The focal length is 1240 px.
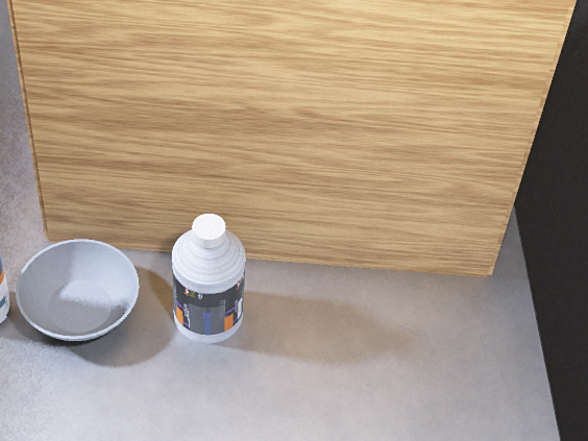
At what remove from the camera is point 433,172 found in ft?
3.808

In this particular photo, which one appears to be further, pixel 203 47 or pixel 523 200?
pixel 523 200

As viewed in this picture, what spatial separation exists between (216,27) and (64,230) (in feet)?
1.093

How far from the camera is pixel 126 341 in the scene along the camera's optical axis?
1.209 m

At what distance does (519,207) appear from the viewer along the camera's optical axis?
1805 millimetres

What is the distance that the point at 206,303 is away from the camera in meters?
1.160

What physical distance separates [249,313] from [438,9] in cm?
38.7

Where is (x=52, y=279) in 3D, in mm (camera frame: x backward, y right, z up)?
(-1237, -242, -60)

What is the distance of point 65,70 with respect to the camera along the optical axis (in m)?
1.082

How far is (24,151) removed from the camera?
135.4cm

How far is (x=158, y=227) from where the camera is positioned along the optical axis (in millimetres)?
1249

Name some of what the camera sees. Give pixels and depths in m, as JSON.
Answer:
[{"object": "bowl", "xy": [77, 289], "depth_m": 1.239}, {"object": "bottle", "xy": [209, 280], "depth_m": 1.135}]

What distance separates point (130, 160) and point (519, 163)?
1.194 feet

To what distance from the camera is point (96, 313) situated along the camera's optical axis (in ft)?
4.011

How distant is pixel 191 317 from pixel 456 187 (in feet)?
0.923

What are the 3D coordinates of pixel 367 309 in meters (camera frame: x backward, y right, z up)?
(-1.250, 0.074, -0.089)
